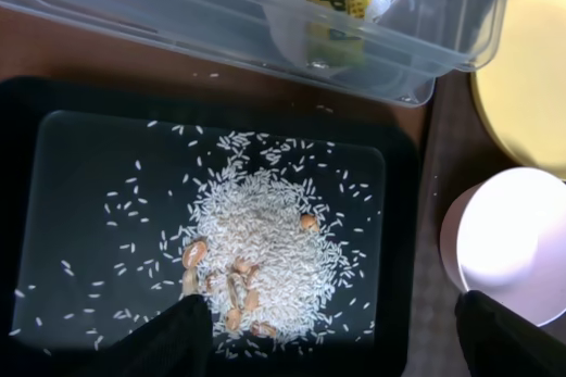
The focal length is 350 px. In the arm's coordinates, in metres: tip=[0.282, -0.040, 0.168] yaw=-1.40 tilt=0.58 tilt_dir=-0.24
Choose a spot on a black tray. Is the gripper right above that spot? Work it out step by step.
Black tray: pixel (61, 125)
Going straight down, the gripper lands at: (271, 248)
Offset right in the image ≈ -0.143 m
Offset up in the image ≈ 0.084 m
Image right, in the arm's axes = (cos(yaw), sin(yaw)) = (cos(-1.40), sin(-1.40)) = (0.170, -0.985)
Image up, in the arm's axes = (-sin(yaw), cos(yaw)) = (0.985, 0.170)
Move = offset right · image right + offset up · image up = -0.143 · (0.170, -0.985) + 0.084 · (0.985, 0.170) = (0.058, 0.155) m
Target = tip + move = (0.282, -0.040) + (0.058, 0.155) = (0.340, 0.115) m
Length of the move = √(0.058² + 0.155²) = 0.165 m
Lined up (within 0.02 m)? 0.165 ≥ 0.02, so no
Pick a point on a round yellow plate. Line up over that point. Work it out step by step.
Round yellow plate: pixel (561, 84)
Going straight down, the gripper lands at: (271, 248)
Offset right in the image ≈ 0.269 m
Offset up in the image ≈ 0.150 m
Image right, in the arm's axes = (cos(yaw), sin(yaw)) = (cos(-1.40), sin(-1.40)) = (0.170, -0.985)
Image up, in the arm's axes = (-sin(yaw), cos(yaw)) = (0.985, 0.170)
Move = offset right · image right + offset up · image up = 0.269 · (0.170, -0.985) + 0.150 · (0.985, 0.170) = (0.193, -0.239) m
Target = tip + move = (0.282, -0.040) + (0.193, -0.239) = (0.475, -0.279) m
Length of the move = √(0.193² + (-0.239)²) = 0.307 m
Lined up to begin with (within 0.02 m)? 0.307 ≥ 0.02, so no
